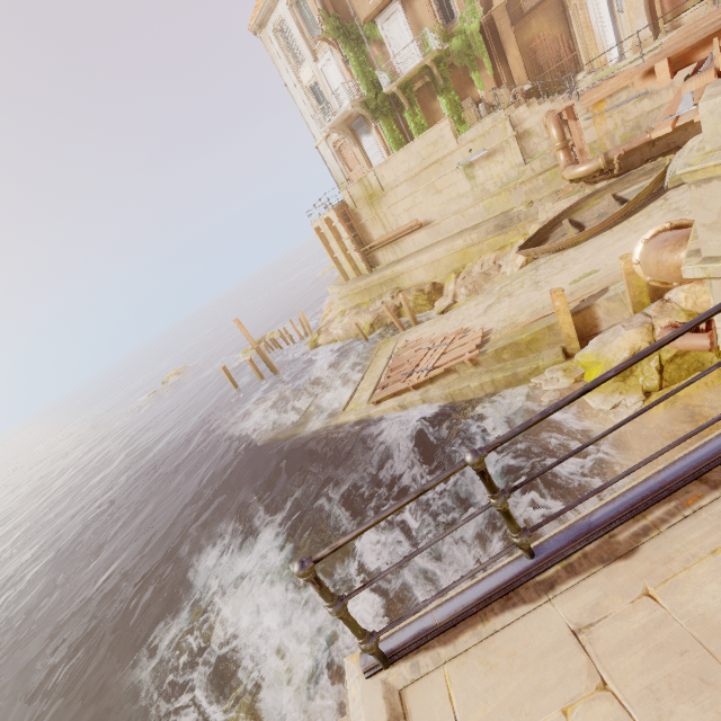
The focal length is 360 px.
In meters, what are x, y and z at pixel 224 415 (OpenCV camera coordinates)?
(-11.19, 4.50, 29.72)

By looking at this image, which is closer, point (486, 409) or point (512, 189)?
point (486, 409)

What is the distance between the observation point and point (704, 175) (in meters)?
2.28

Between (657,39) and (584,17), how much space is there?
14.9ft

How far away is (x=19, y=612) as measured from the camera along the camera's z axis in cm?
1953

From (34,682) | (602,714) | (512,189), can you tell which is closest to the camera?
(602,714)

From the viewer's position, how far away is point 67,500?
3362 cm

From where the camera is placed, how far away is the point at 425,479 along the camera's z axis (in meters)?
11.5

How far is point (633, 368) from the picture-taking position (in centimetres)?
895

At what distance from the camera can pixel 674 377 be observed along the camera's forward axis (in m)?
8.37

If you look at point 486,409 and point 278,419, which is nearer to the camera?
point 486,409

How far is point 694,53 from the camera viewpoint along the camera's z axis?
434 cm

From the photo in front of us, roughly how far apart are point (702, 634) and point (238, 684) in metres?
10.8

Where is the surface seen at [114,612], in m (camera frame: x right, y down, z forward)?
(-10.17, 10.41, 14.90)

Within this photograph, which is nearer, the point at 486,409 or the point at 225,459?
the point at 486,409

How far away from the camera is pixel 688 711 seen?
5.18 feet

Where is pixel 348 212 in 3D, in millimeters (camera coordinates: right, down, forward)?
(-806, -10094, 24562)

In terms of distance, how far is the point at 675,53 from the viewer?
14.5 feet

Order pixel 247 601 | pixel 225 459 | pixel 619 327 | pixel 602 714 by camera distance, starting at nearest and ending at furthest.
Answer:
pixel 602 714 → pixel 619 327 → pixel 247 601 → pixel 225 459

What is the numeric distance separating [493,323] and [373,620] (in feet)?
34.1

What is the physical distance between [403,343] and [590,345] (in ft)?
31.7

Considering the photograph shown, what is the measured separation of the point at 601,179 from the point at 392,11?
16732 mm

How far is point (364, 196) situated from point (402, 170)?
3187mm
